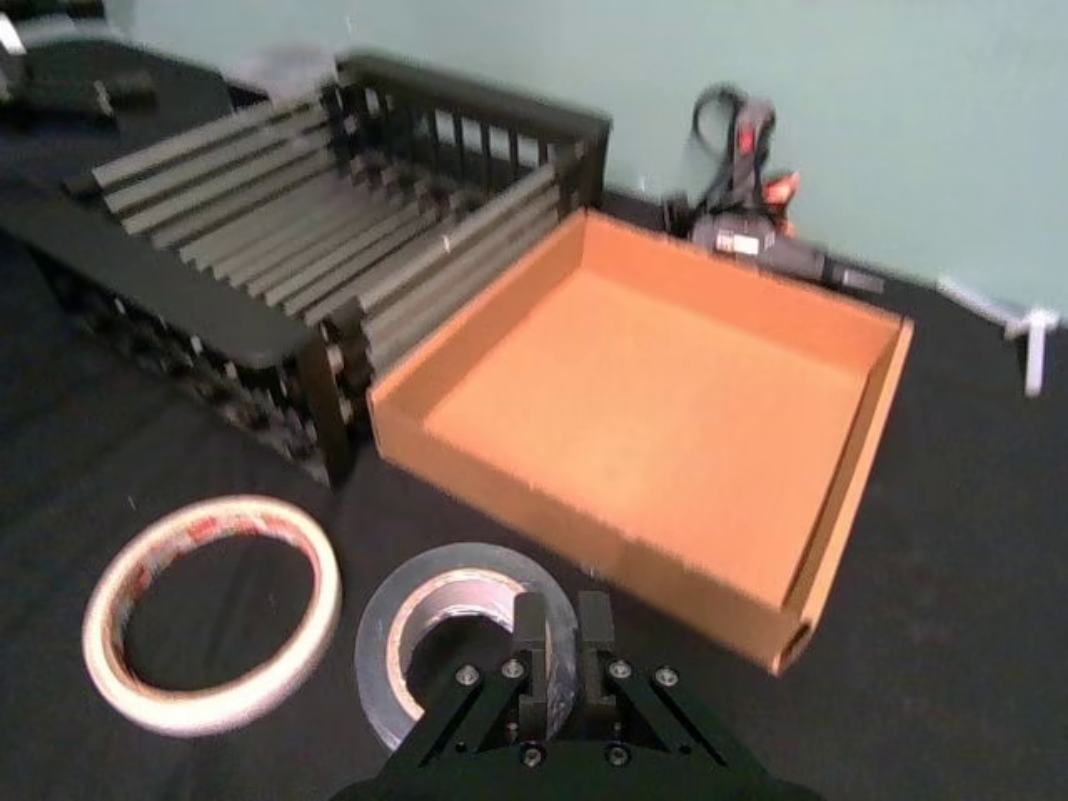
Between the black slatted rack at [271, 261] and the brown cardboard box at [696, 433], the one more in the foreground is the brown cardboard box.
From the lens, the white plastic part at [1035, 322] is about 38.2 centimetres away.
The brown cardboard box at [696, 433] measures 20.3 centimetres across.
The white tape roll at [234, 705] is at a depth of 22.4 centimetres.
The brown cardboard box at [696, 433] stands 3.8 centimetres high.
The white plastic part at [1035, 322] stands 2.3 centimetres high.
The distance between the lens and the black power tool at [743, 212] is 41.9 centimetres.
